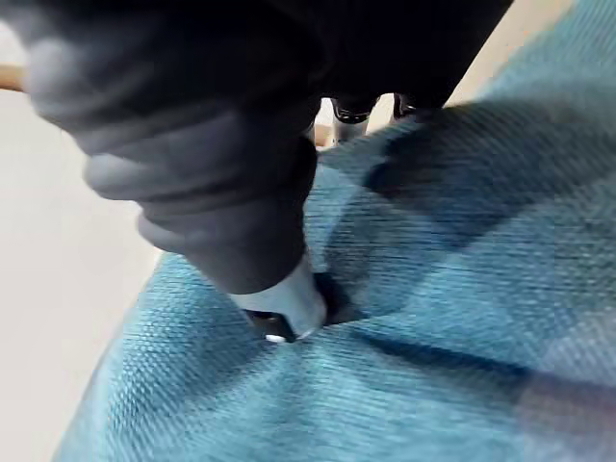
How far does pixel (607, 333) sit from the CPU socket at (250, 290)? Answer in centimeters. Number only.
Not in the image

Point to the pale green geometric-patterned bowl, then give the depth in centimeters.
Not in this picture

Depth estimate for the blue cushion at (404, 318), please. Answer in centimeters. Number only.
9.2

